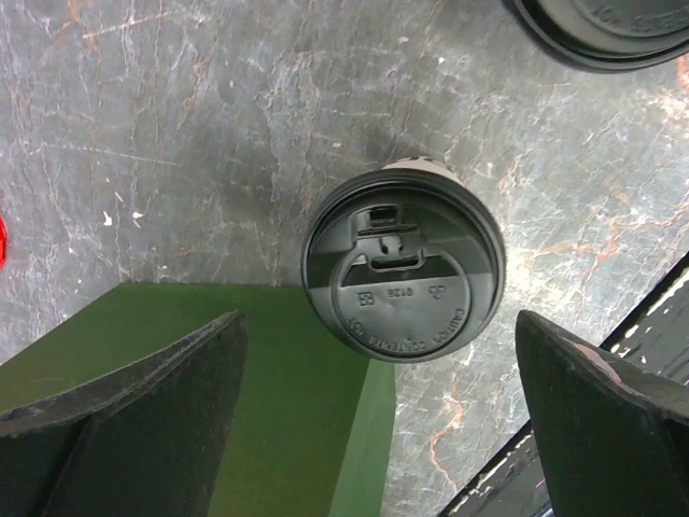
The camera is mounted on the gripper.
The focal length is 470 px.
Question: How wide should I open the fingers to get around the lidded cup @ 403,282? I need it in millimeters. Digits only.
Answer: 85

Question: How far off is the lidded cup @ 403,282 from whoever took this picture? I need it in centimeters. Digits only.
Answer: 19.4

